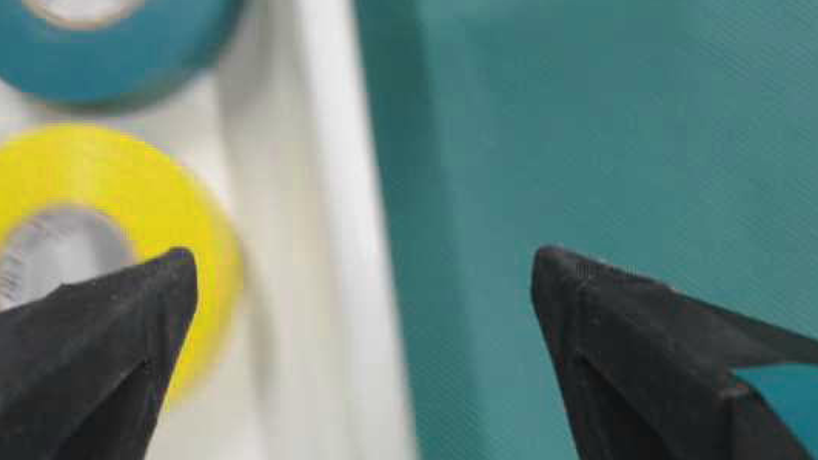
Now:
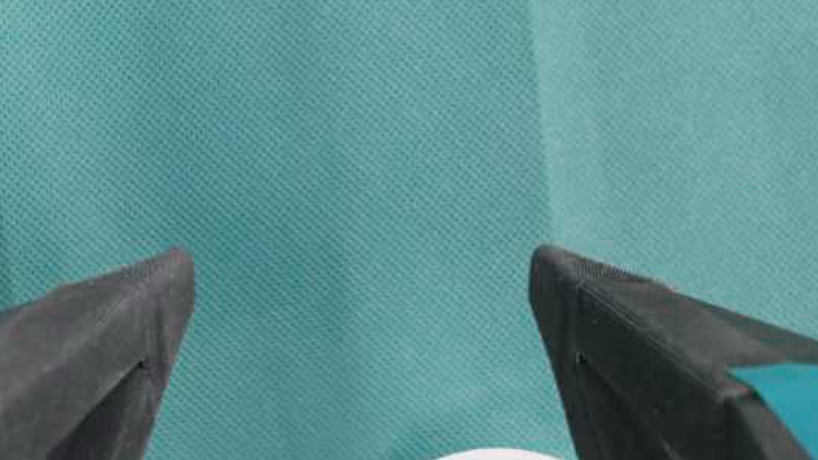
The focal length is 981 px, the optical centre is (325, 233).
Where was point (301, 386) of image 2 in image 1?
out of view
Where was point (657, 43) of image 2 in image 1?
out of view
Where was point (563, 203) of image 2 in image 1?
out of view
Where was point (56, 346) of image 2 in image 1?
on the gripper
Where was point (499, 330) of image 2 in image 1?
out of view
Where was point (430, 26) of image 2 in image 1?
out of view
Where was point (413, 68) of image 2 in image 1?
out of view
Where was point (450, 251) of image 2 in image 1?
out of view
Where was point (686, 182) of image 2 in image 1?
out of view
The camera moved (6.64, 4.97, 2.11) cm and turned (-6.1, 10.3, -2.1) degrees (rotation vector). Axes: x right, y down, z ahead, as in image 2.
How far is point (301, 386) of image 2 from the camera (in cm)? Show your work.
Match in image 1: out of view, so can't triangulate
Estimated depth ≈ 20.8 cm
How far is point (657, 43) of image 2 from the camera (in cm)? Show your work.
Match in image 1: out of view, so can't triangulate
Estimated depth ≈ 20.7 cm
